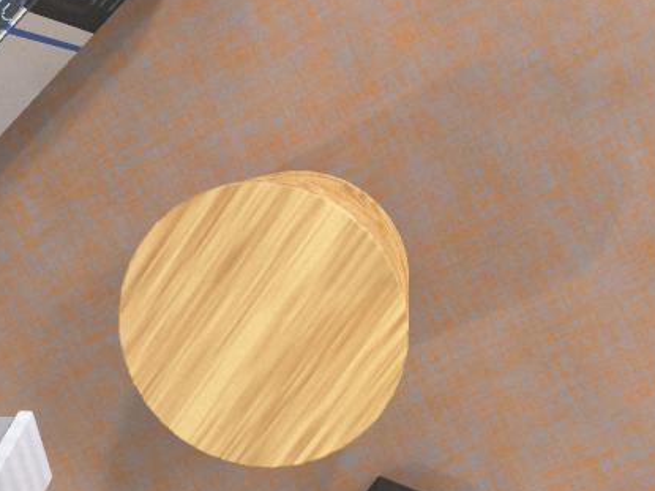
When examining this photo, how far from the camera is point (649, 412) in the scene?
17.5 centimetres

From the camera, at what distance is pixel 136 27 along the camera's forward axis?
17.6cm

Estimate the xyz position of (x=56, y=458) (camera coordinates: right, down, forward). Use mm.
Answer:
(-74, 58, 196)

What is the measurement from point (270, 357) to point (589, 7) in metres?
0.11

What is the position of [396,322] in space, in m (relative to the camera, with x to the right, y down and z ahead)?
(0.013, 0.014, 0.128)

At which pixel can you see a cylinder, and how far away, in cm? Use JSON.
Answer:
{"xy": [269, 318], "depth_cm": 13.0}

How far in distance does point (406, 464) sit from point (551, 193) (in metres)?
0.08

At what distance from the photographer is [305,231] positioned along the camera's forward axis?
0.13 meters

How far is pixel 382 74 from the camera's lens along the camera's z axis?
6.73 inches

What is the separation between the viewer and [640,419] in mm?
176

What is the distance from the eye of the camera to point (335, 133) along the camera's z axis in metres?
0.17

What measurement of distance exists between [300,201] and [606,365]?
96 mm

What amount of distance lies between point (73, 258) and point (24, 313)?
0.02 metres

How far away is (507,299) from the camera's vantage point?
175 mm

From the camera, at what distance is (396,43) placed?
170 mm
